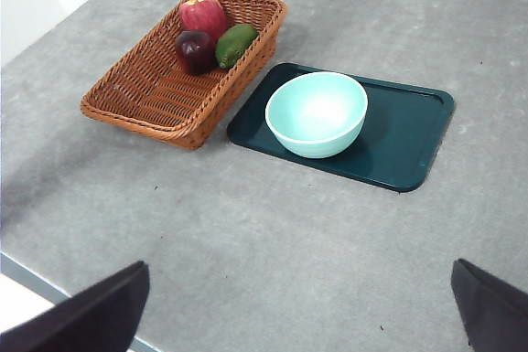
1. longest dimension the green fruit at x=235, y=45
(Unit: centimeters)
about 7.5 cm
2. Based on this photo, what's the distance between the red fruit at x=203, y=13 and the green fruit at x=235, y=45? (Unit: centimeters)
about 8.7 cm
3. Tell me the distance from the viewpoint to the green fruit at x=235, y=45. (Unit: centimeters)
about 58.5 cm
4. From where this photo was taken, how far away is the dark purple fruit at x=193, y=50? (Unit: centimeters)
about 59.2 cm
